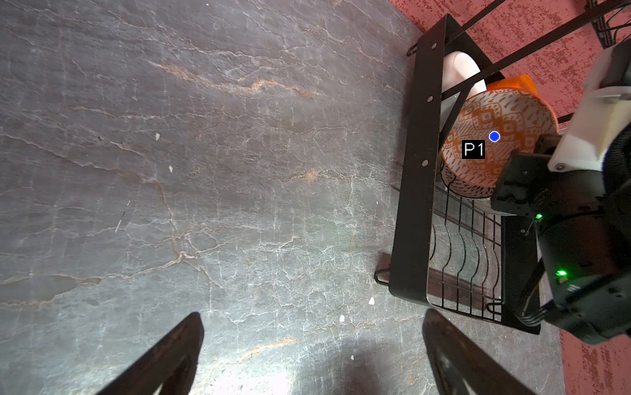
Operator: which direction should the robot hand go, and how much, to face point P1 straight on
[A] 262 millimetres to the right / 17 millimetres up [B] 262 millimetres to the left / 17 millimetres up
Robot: A
